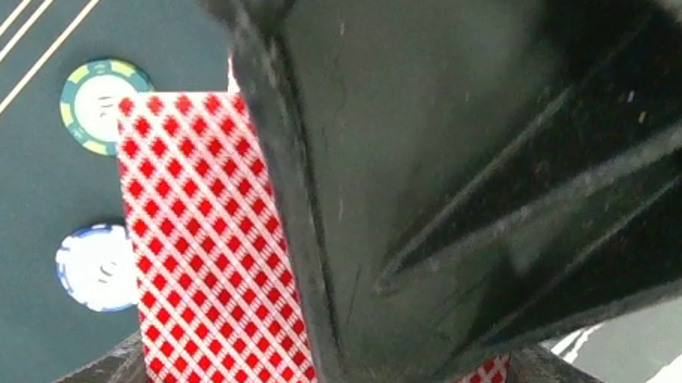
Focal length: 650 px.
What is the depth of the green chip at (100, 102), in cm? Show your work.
True size ≈ 4.0 cm
Endpoints: (78, 142), (123, 61)
Apparent size = √((123 - 78)² + (142 - 61)²) = 93 px
Depth = focal length · true size / apparent size = 650 · 4.0 / 93 = 28.0 cm
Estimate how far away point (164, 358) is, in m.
0.105
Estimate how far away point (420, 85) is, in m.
0.065
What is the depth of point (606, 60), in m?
0.066
